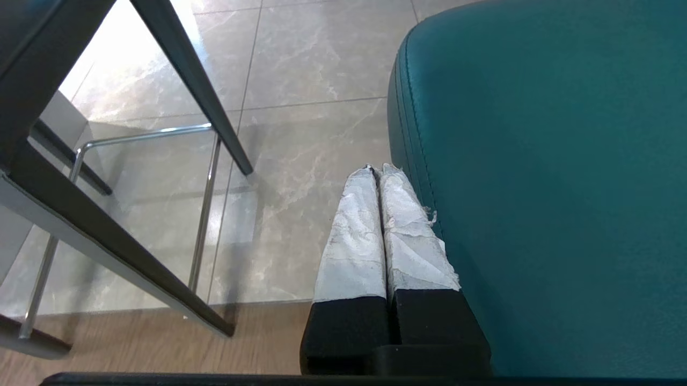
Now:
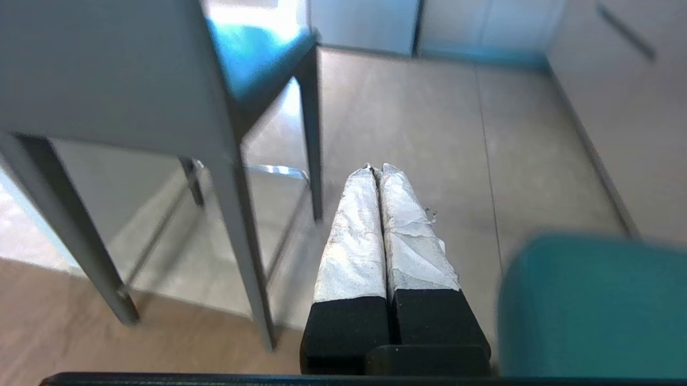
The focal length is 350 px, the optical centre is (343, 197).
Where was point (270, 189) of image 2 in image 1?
[186, 152]
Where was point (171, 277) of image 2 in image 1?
[95, 289]
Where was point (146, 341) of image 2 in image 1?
[86, 368]
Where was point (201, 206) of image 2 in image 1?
[108, 195]
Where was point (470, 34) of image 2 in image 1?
out of view
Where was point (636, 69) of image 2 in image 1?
out of view
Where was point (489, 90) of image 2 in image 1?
out of view
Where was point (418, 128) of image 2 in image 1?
[342, 32]
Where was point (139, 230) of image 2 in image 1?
[43, 245]
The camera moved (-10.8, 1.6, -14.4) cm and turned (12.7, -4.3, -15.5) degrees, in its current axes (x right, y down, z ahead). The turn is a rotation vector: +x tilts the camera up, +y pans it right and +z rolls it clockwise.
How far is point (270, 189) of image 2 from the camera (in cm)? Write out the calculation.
In image 1: (186, 152)
Lens distortion: small
Corrected for the turn = (186, 152) rotated by (-12.7, 4.3, 15.5) degrees = (225, 194)
Parallax in x = 225 - 270 = -45 px
Pixels from centre = 225 - 343 = -118 px
Depth = (focal length * move right - pixels from centre * move ahead) / parallax = (350 * (-10.8) - (-118) * (-14.4)) / (-45) = (-3780 - 1699.2) / (-45) = -5479.2 / (-45) = 121.8 cm
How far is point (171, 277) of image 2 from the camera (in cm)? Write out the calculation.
In image 1: (95, 289)
Lens distortion: small
Corrected for the turn = (95, 289) rotated by (-12.7, 4.3, 15.5) degrees = (93, 300)
Parallax in x = 93 - 171 = -78 px
Pixels from centre = 93 - 343 = -250 px
Depth = (focal length * move right - pixels from centre * move ahead) / parallax = (350 * (-10.8) - (-250) * (-14.4)) / (-78) = (-3780 - 3600) / (-78) = -7380 / (-78) = 94.6 cm
